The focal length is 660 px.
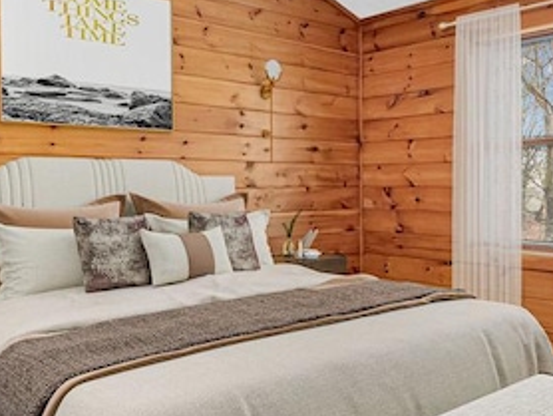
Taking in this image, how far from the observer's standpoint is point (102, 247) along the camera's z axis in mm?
3129

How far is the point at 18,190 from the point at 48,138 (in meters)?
0.39

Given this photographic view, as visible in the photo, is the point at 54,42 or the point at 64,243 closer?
the point at 64,243

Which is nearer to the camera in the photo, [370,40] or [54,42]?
[54,42]

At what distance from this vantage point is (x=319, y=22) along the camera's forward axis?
5.04 m

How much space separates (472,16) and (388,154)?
1.25m

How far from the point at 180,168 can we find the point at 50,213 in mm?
980

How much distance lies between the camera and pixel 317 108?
16.6ft

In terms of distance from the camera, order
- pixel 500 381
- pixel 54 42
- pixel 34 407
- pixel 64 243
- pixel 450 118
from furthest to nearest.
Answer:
pixel 450 118
pixel 54 42
pixel 64 243
pixel 500 381
pixel 34 407

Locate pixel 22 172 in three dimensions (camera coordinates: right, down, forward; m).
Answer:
(-1.27, -0.19, 3.67)

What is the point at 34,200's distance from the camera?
3.65 metres

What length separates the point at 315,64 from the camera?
5.03 metres

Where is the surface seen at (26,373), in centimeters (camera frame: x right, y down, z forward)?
(-69, 46, 202)

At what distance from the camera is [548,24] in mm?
3949

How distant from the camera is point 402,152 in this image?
4942 millimetres

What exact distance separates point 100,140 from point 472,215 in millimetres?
2367

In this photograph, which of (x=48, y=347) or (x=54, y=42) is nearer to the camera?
(x=48, y=347)

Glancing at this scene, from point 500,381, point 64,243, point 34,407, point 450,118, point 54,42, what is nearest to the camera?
point 34,407

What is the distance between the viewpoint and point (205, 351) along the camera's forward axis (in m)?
2.05

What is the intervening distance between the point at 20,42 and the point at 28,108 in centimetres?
34

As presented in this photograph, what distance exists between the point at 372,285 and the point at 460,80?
2.06 meters

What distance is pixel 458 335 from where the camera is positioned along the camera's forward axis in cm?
230

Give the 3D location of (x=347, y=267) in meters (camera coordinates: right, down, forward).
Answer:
(0.54, 0.44, 4.94)
